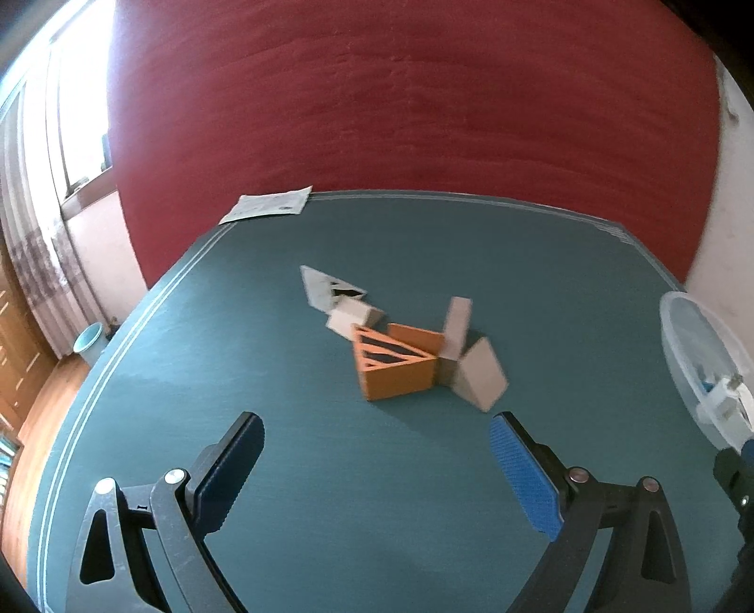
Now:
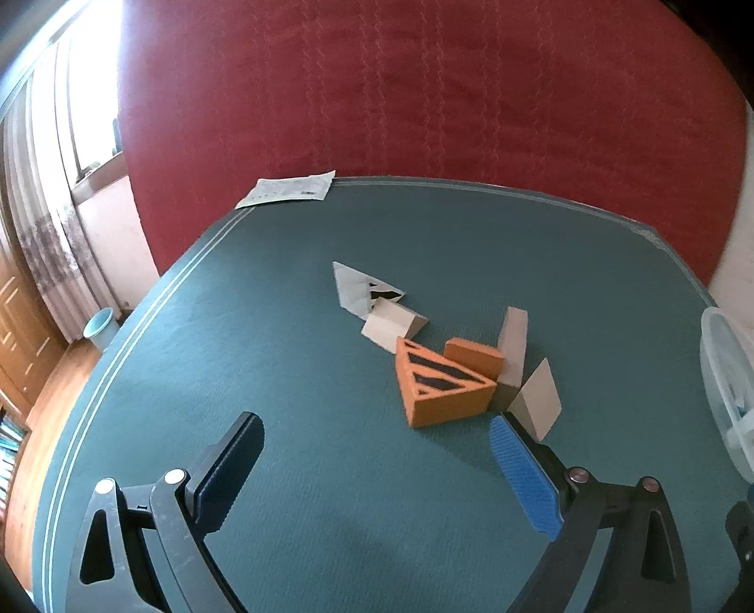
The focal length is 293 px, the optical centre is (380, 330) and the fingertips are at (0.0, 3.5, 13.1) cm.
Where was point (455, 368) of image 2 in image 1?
[400, 346]
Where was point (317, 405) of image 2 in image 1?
[288, 390]
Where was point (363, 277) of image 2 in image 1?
[325, 277]
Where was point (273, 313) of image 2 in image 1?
[250, 313]
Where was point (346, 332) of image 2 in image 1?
[313, 326]
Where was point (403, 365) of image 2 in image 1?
[356, 346]
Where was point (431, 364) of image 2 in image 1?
[379, 343]
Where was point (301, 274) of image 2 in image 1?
[275, 279]
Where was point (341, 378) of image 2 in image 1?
[308, 364]
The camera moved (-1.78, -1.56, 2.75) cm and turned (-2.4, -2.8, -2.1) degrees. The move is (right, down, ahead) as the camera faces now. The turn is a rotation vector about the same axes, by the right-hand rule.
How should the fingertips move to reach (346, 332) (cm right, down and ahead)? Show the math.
Same point in image 1: (313, 326)
Lens distortion: small
With the camera's turn undone = (313, 326) rotated by (2.4, 2.8, 2.1) degrees = (328, 312)
Parallax in y = 312 − 332 = -20 px
Pixels from centre = 312 − 330 = -18 px
Depth = (focal length × move down − pixels from centre × move ahead) ÷ parallax = (293 × (-1.56) − (-18) × 2.75) ÷ (-20) = (-457.08 − (-49.5)) ÷ (-20) = -407.58 ÷ (-20) = 20.4 cm
Right of the camera = (x − centre x) × depth ÷ focal length = (346 − 380) × 20.4 ÷ 293 = -2.4 cm
Down from the camera = (y − centre y) × depth ÷ focal length = (332 − 330) × 20.4 ÷ 293 = 0.1 cm
Offset = (right, down, depth) − fingertips = (-2.4, 0.1, 20.4) − (0.0, 3.5, 13.1) = (-2.4, -3.4, 7.3) cm
Between the fingers? no
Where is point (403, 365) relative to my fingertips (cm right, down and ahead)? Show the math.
Same point in image 1: (356, 346)
Lens distortion: small
With the camera's turn undone = (356, 346) rotated by (2.4, 2.8, 2.1) degrees = (370, 333)
Parallax in x = 370 − 403 = -33 px
Pixels from centre = 370 − 380 = -10 px
Depth = (focal length × move right − pixels from centre × move ahead) ÷ parallax = (293 × (-1.78) − (-10) × 2.75) ÷ (-33) = (-521.54 − (-27.5)) ÷ (-33) = -494.04 ÷ (-33) = 15.0 cm
Right of the camera = (x − centre x) × depth ÷ focal length = (403 − 380) × 15.0 ÷ 293 = 1.2 cm
Down from the camera = (y − centre y) × depth ÷ focal length = (365 − 330) × 15.0 ÷ 293 = 1.8 cm
Offset = (right, down, depth) − fingertips = (1.2, 1.8, 15.0) − (0.0, 3.5, 13.1) = (1.2, -1.7, 1.9) cm
Between the fingers? no
